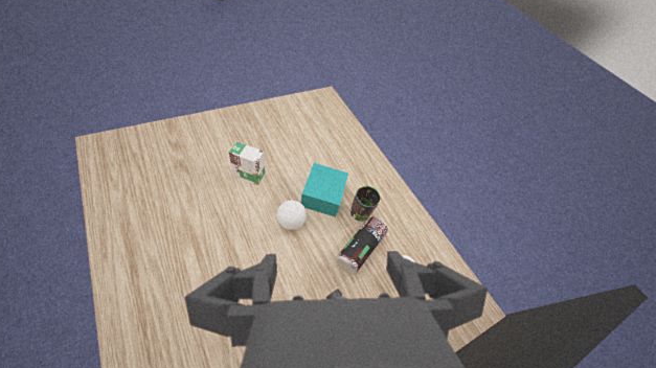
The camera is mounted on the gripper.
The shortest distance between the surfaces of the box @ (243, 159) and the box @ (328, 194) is 0.110 meters.
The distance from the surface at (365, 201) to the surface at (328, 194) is 0.108 meters.
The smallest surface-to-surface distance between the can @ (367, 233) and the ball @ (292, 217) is 0.101 meters.
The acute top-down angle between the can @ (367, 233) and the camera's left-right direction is 52°.
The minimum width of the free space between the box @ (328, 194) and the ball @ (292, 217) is 0.014 meters.
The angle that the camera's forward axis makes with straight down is 37°.
